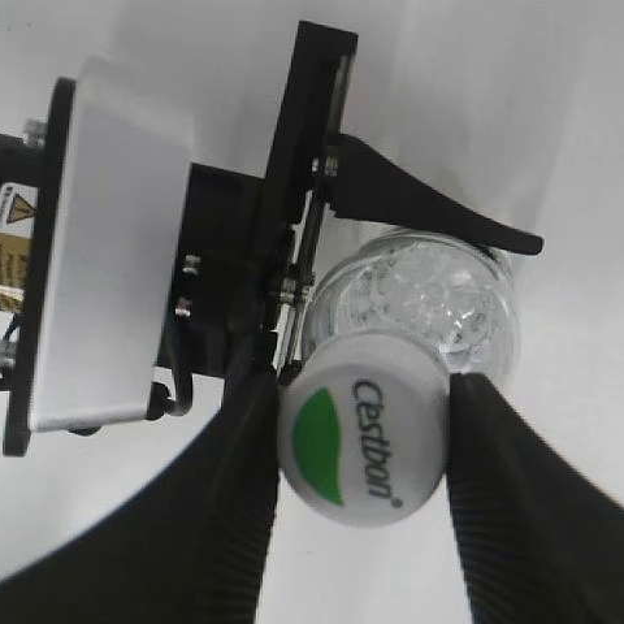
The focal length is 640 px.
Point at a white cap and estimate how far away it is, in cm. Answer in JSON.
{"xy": [362, 432], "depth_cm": 11.1}
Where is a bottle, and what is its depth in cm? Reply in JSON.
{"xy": [416, 311], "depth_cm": 18.3}
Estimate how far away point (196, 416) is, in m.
0.321
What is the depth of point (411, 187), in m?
0.191
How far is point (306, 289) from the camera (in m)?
0.189
